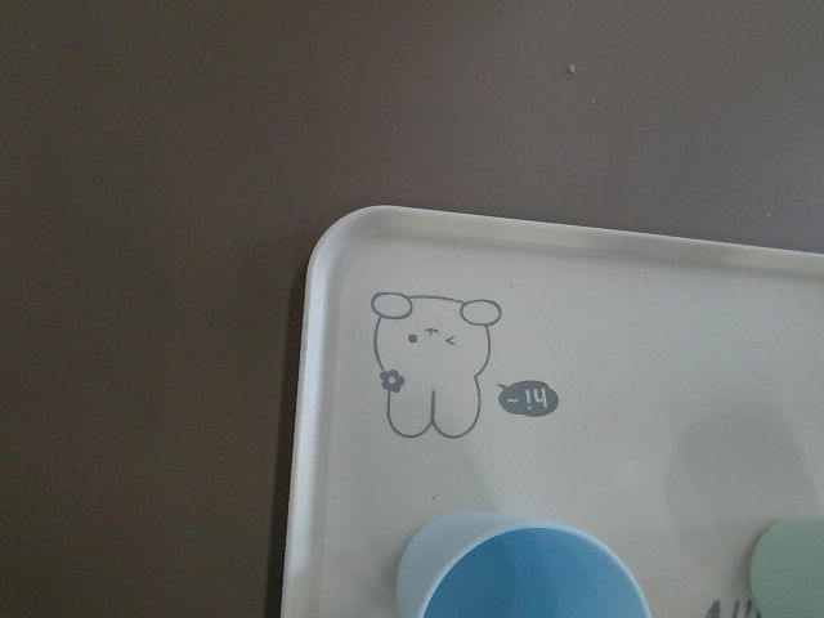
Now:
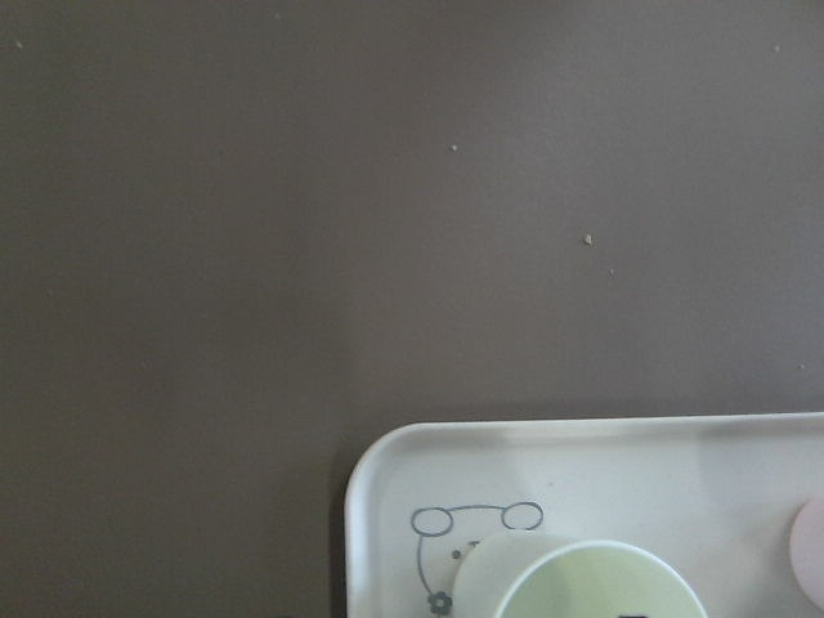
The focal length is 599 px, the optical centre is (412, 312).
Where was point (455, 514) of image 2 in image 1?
[415, 301]
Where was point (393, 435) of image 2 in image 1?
[361, 213]
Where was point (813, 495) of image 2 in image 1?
[767, 334]
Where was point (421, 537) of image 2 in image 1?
[380, 318]
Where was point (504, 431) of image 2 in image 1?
[470, 225]
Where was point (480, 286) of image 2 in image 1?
[461, 96]
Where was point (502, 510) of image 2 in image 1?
[462, 304]
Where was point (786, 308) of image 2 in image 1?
[758, 159]
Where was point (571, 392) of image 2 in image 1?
[540, 206]
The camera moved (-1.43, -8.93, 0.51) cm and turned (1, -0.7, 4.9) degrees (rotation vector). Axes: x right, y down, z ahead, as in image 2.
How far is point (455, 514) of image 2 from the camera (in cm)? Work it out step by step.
Same point in image 1: (415, 301)
Lens distortion: small
With the camera's turn undone = (415, 301) rotated by (-1, 0.7, -4.9) degrees = (422, 311)
Shift in y = 311 − 514 = -203 px
Pixels from centre = 311 − 312 = -1 px
Depth = (focal length × move down − pixels from centre × move ahead) ÷ shift = (599 × (-8.93) − (-1) × 0.51) ÷ (-203) = (-5349.07 − (-0.51)) ÷ (-203) = -5348.56 ÷ (-203) = 26.3 cm
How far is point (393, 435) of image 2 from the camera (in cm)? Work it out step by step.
Same point in image 1: (361, 213)
Lens distortion: small
With the camera's turn undone = (361, 213) rotated by (-1, 0.7, -4.9) degrees = (361, 228)
Shift in y = 228 − 435 = -207 px
Pixels from centre = 228 − 312 = -84 px
Depth = (focal length × move down − pixels from centre × move ahead) ÷ shift = (599 × (-8.93) − (-84) × 0.51) ÷ (-207) = (-5349.07 − (-42.84)) ÷ (-207) = -5306.23 ÷ (-207) = 25.6 cm
